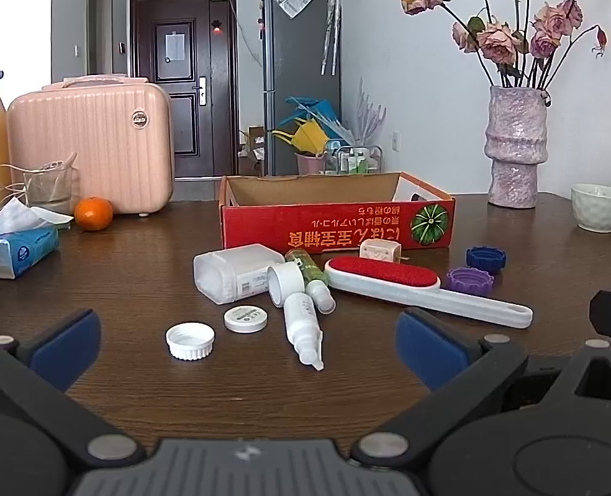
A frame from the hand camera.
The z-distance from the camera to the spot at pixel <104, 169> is 30in.
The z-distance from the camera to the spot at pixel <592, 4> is 30in.
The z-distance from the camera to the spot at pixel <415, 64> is 75in.
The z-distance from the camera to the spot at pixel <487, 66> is 53in.
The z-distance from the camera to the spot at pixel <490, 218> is 32in.
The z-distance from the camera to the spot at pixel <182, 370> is 14in.
